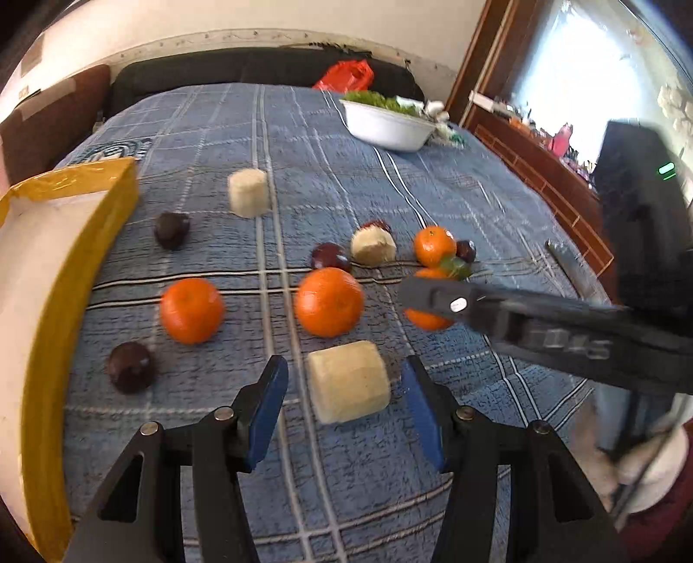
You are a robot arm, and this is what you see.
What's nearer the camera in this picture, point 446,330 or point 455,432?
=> point 455,432
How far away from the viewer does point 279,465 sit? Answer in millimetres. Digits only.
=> 104
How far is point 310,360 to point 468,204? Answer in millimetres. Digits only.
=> 286
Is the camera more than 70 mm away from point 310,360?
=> yes
